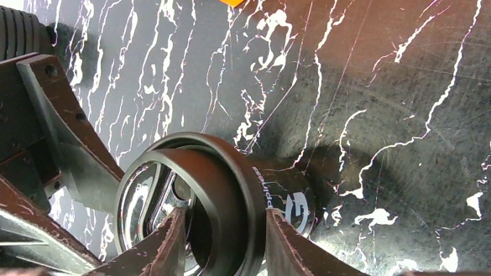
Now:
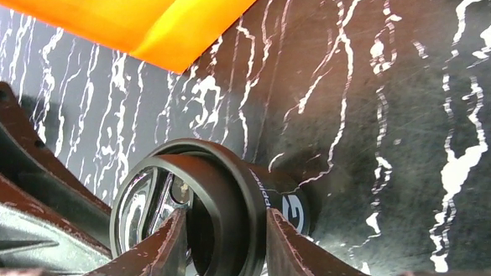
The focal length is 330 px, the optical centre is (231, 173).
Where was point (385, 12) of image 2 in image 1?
out of view
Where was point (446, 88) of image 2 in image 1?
out of view
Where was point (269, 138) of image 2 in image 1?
[350, 89]
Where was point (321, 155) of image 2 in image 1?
[417, 117]
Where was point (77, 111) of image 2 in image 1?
[118, 43]
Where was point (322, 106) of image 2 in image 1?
[428, 56]
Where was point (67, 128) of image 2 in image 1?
[106, 62]
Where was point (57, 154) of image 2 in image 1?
[94, 91]
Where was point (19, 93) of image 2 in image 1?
[55, 20]
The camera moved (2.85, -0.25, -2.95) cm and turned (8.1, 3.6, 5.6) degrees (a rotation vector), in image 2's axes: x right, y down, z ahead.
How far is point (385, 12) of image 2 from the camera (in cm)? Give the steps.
In image 1: out of view, so can't triangulate
Depth ≈ 19.7 cm
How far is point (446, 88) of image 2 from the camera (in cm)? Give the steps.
In image 1: out of view, so can't triangulate
Depth ≈ 17.8 cm
